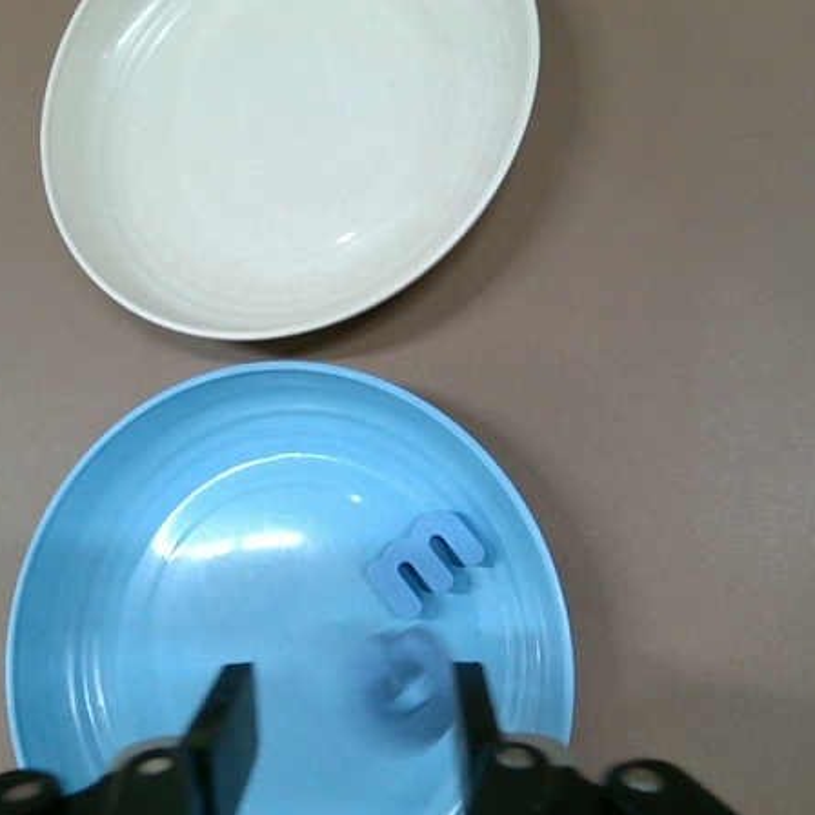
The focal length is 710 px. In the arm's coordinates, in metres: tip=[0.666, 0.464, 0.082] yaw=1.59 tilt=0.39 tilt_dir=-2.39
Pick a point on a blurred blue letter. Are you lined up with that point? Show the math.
Blurred blue letter: pixel (404, 683)
Spot straight below the gripper: (418, 657)
Offset right in the image ~ -0.005 m
Offset up in the image ~ -0.009 m
Image right, in the arm's axes = (cos(yaw), sin(yaw)) = (cos(1.59), sin(1.59)) = (-0.019, 1.000)
Image up, in the arm's axes = (-sin(yaw), cos(yaw)) = (-1.000, -0.019)
Move = offset right * image right + offset up * image up = -0.005 * (-0.019, 1.000) + (-0.009) * (-1.000, -0.019) = (0.009, -0.005) m
Goal = tip + move = (0.666, 0.464) + (0.009, -0.005) = (0.675, 0.459) m
Distance to move = sqrt(0.009**2 + (-0.005)**2) = 0.010 m
Lined up (within 0.02 m)? 0.010 < 0.02, so yes
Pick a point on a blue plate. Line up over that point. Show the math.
Blue plate: pixel (177, 546)
Spot straight below the gripper: (418, 657)
Offset right in the image ~ -0.090 m
Offset up in the image ~ 0.037 m
Image right, in the arm's axes = (cos(yaw), sin(yaw)) = (cos(1.59), sin(1.59)) = (-0.019, 1.000)
Image up, in the arm's axes = (-sin(yaw), cos(yaw)) = (-1.000, -0.019)
Move = offset right * image right + offset up * image up = -0.090 * (-0.019, 1.000) + 0.037 * (-1.000, -0.019) = (-0.035, -0.091) m
Goal = tip + move = (0.666, 0.464) + (-0.035, -0.091) = (0.631, 0.373) m
Distance to move = sqrt((-0.035)**2 + (-0.091)**2) = 0.097 m
Lined up before moving (within 0.02 m)? 0.097 >= 0.02, so no
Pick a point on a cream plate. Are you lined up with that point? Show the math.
Cream plate: pixel (286, 164)
Spot straight below the gripper: (418, 657)
Offset right in the image ~ -0.050 m
Offset up in the image ~ 0.184 m
Image right, in the arm's axes = (cos(yaw), sin(yaw)) = (cos(1.59), sin(1.59)) = (-0.019, 1.000)
Image up, in the arm's axes = (-sin(yaw), cos(yaw)) = (-1.000, -0.019)
Move = offset right * image right + offset up * image up = -0.050 * (-0.019, 1.000) + 0.184 * (-1.000, -0.019) = (-0.183, -0.053) m
Goal = tip + move = (0.666, 0.464) + (-0.183, -0.053) = (0.483, 0.411) m
Distance to move = sqrt((-0.183)**2 + (-0.053)**2) = 0.191 m
Lined up (within 0.02 m)? 0.191 >= 0.02, so no
